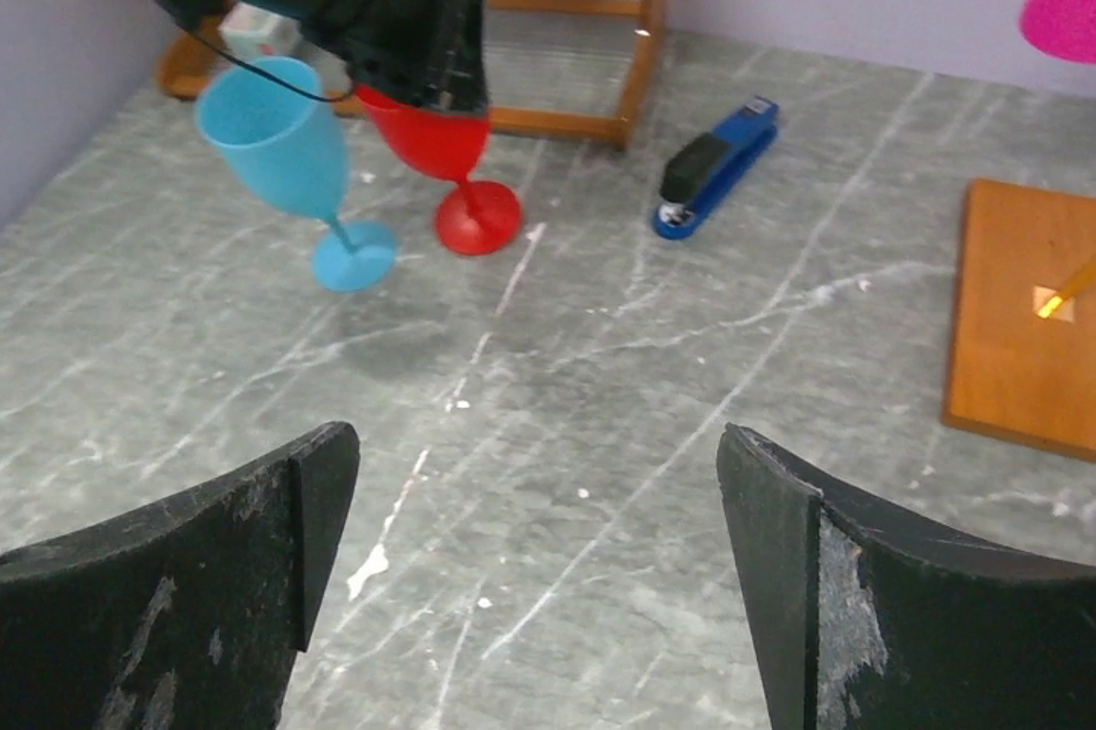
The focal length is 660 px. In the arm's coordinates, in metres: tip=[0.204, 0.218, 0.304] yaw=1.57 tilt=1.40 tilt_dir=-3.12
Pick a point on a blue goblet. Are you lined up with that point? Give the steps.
Blue goblet: pixel (261, 113)
Going straight down, the gripper lands at: (609, 632)
Error right in the picture ≈ -0.229 m
Error up in the picture ≈ 0.328 m
Picture right, in the arm's axes = (cos(yaw), sin(yaw)) = (cos(1.57), sin(1.57)) = (0.001, 1.000)
Picture up, in the arm's axes = (-sin(yaw), cos(yaw)) = (-1.000, 0.001)
Move = error right * picture right + error up * picture up = -0.229 * (0.001, 1.000) + 0.328 * (-1.000, 0.001) = (-0.328, -0.229) m
Goal = tip + move = (0.204, 0.218) + (-0.328, -0.229) = (-0.124, -0.011) m
Distance to move = sqrt((-0.328)^2 + (-0.229)^2) = 0.400 m
Lined up (within 0.02 m)? 0.400 >= 0.02, so no
